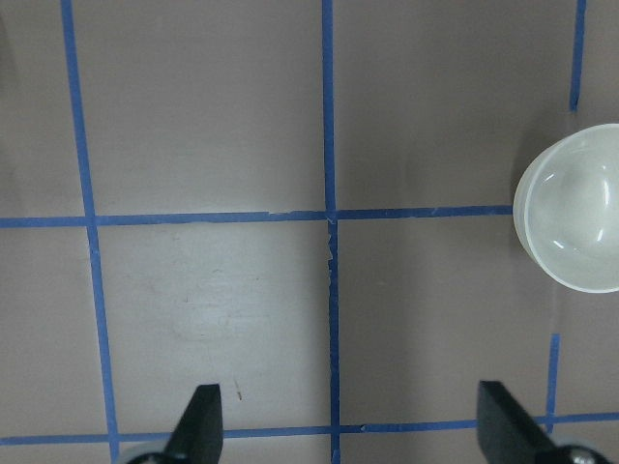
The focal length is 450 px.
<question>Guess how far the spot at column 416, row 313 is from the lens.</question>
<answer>47.6 centimeters</answer>
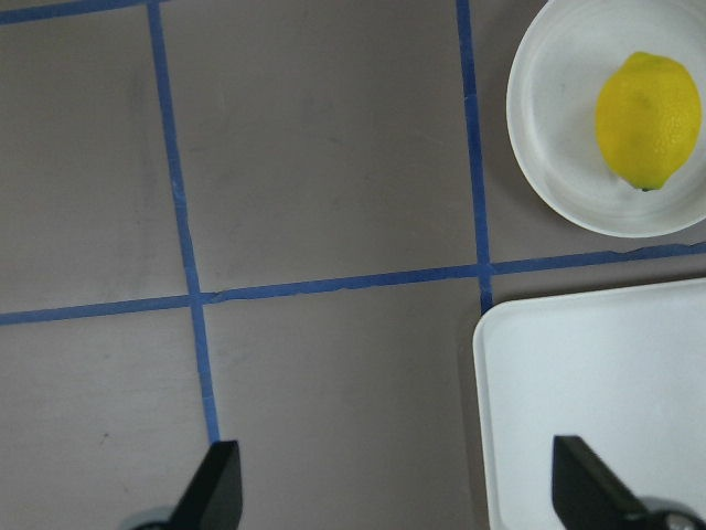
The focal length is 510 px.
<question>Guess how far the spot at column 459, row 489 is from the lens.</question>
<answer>44.2 centimeters</answer>
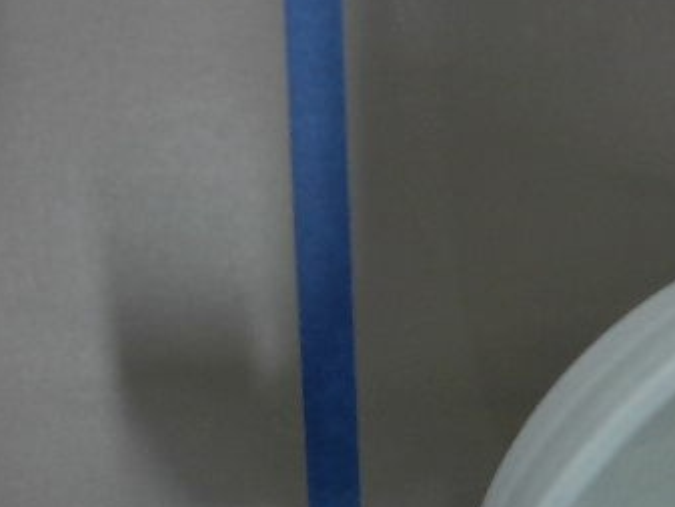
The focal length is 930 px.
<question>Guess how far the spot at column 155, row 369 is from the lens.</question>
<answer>17.3 centimeters</answer>
